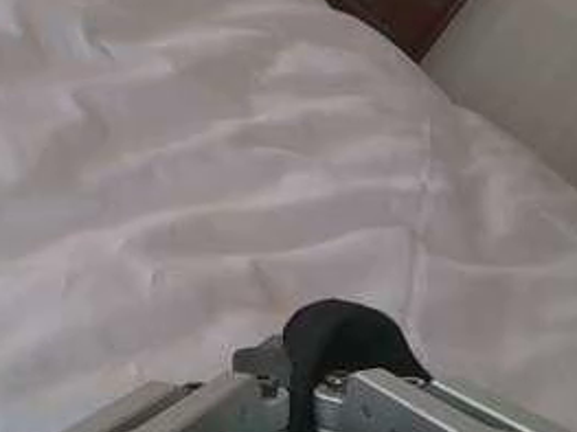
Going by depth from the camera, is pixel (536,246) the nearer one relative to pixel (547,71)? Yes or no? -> Yes.
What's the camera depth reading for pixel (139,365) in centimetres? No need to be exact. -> 39 centimeters.
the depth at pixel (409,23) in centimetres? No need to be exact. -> 298 centimeters.
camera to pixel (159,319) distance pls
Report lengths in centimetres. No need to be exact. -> 43 centimeters.
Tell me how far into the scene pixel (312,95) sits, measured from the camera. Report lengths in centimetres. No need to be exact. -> 96 centimeters.
